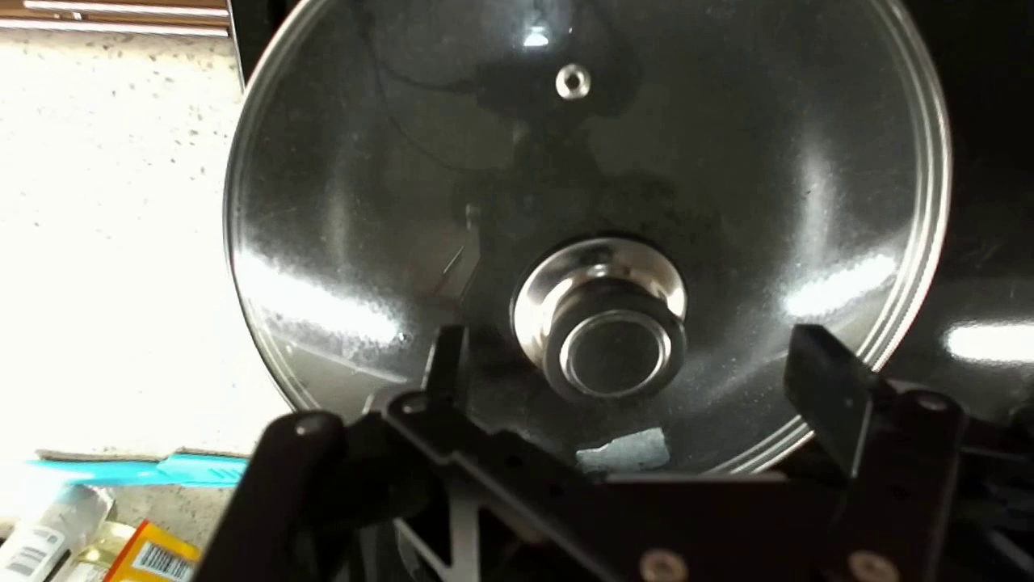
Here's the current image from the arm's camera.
**Suppose the image were accidentally flipped left-to-right. On which side of centre would the yellow packet located at (159, 558) then be, right or left?**
right

**An instruction says 'move ___ from the yellow packet located at (159, 558) to reach the round black knob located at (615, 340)' in the camera's view. Which word would make it wrong, left or right?**
left

**If the camera were focused on the round black knob, would switching to the yellow packet located at (159, 558) mean focusing nearer?**
no

